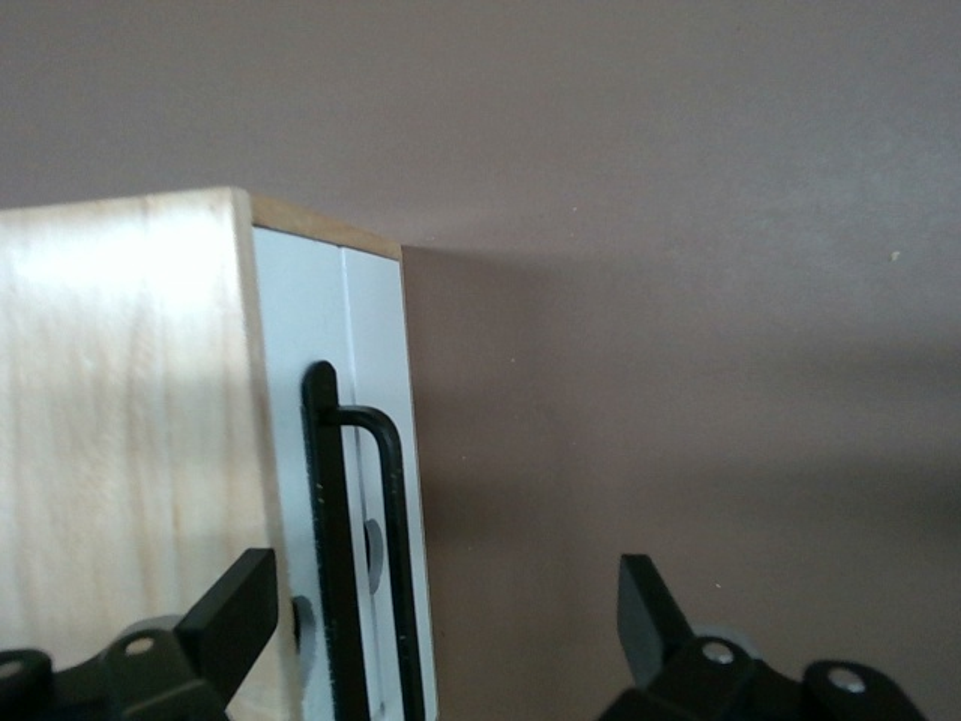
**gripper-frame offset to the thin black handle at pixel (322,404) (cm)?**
left: 5.8; up: 3.9; forward: 8.4

